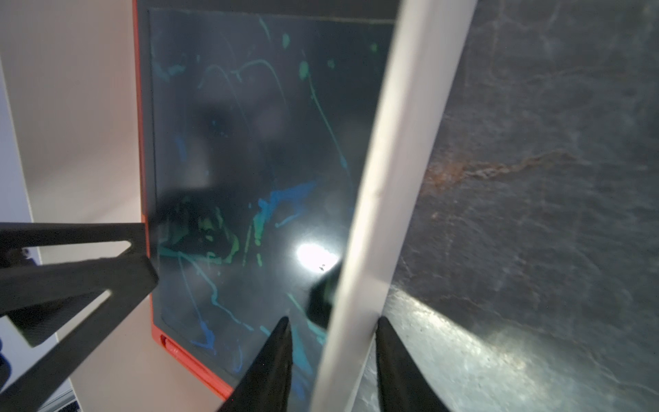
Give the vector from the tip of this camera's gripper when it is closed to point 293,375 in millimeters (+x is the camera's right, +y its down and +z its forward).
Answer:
(-21, 36, 28)

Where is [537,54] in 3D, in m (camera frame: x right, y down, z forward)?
(0.065, -0.043, 0.072)

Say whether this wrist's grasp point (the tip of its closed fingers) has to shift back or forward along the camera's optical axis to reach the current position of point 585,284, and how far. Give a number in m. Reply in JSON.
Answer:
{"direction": "back", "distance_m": 0.020}

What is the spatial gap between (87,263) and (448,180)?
15.7 cm

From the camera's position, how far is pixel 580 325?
7.8 centimetres

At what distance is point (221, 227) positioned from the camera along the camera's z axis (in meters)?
0.124

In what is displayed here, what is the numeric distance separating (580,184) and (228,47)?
0.137 metres

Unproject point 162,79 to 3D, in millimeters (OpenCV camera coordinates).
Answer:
(-89, -59, 121)

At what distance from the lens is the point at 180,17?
10.7 cm

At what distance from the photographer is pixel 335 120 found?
85 millimetres

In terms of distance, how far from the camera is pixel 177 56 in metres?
0.112

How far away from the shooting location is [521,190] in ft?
0.262

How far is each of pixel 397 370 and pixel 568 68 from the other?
9.9cm

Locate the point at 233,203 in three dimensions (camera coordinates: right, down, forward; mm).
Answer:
(-49, 1, 116)

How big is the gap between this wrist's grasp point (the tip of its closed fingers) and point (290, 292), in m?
0.031

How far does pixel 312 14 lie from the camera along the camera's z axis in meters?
0.080

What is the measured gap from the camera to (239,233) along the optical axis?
0.119 metres

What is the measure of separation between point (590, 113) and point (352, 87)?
0.236 ft

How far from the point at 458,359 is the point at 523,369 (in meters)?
0.023

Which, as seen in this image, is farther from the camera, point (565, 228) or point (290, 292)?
point (290, 292)

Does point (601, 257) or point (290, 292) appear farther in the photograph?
point (290, 292)

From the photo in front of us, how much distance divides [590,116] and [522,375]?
0.089m

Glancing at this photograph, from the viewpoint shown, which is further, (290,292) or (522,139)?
(290,292)

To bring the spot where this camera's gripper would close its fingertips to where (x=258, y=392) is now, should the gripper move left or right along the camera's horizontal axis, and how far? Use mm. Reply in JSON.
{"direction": "left", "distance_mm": 20}

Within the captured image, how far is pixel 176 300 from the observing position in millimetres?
153
